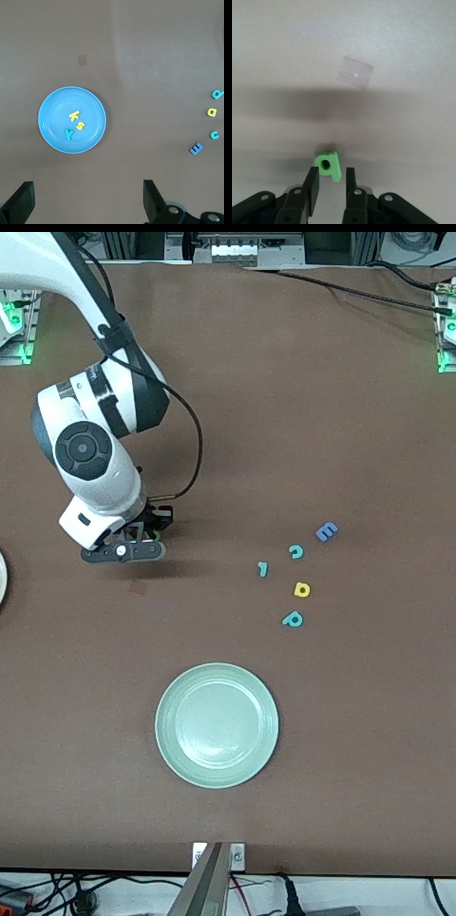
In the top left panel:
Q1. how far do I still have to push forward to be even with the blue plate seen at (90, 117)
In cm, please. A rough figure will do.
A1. 39 centimeters

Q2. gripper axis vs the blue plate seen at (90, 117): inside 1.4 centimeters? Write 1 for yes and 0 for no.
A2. 0

